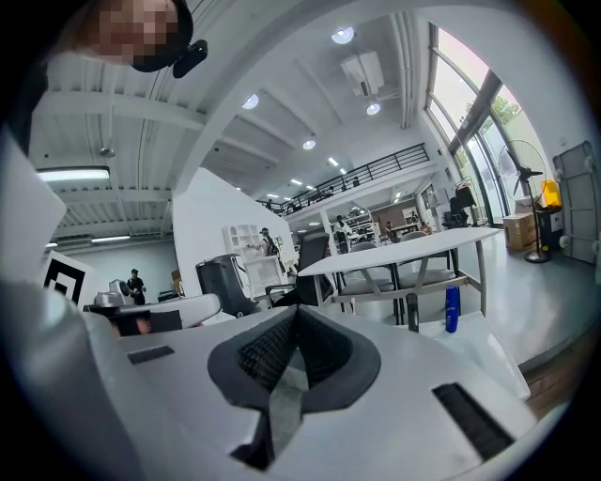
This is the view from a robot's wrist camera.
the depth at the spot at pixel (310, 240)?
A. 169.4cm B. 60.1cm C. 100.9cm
C
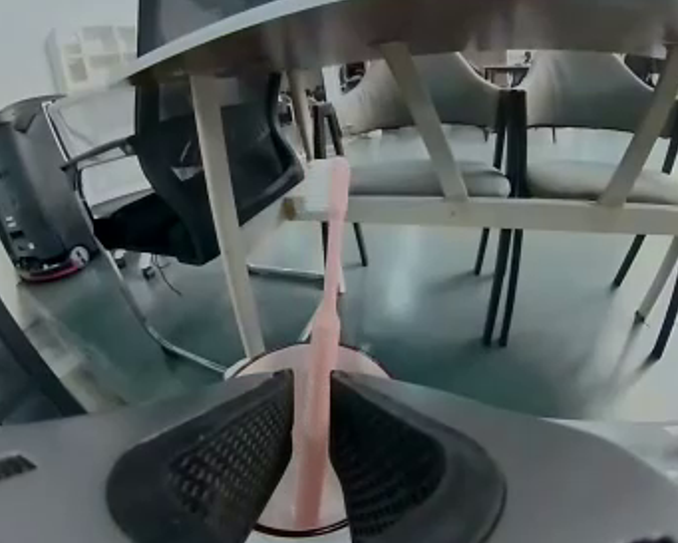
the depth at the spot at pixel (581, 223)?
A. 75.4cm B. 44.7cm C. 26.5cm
B
